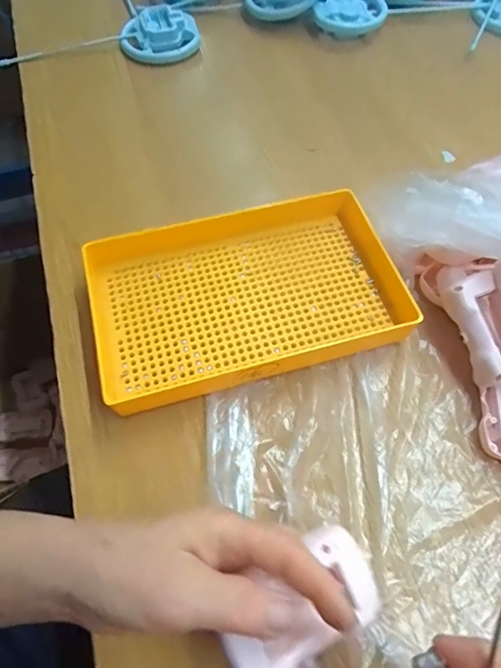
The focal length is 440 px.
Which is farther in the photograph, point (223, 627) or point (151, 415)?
point (151, 415)

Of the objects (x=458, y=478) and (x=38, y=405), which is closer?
(x=458, y=478)

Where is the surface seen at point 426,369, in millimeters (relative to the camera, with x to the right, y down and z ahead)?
(143, 29, 355)

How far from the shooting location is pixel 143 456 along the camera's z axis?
0.322m

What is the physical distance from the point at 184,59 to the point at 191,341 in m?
0.433

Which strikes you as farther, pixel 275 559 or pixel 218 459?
pixel 218 459

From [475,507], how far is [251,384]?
7.09 inches

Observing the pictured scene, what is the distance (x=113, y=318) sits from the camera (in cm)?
36.5

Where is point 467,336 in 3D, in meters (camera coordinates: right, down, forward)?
(0.168, 0.002, 0.338)

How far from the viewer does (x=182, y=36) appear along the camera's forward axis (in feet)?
1.858

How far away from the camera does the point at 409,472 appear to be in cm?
31.7

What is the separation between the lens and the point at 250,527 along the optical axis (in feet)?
0.723

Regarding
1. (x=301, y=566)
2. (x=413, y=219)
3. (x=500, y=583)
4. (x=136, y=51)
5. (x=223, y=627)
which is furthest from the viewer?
(x=136, y=51)

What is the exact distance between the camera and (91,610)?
0.202 meters

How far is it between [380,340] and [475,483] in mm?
123

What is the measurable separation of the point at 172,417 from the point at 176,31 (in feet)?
1.662

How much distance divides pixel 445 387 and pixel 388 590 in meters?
0.153

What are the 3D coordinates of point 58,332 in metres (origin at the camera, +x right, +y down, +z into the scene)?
(-0.162, -0.001, 0.368)

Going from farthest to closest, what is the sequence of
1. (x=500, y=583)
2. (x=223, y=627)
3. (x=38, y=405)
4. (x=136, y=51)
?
(x=38, y=405) → (x=136, y=51) → (x=500, y=583) → (x=223, y=627)

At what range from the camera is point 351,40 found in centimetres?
60.4

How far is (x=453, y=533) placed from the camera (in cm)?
29.9

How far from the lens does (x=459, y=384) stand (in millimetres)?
353

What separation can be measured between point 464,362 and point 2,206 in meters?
1.028
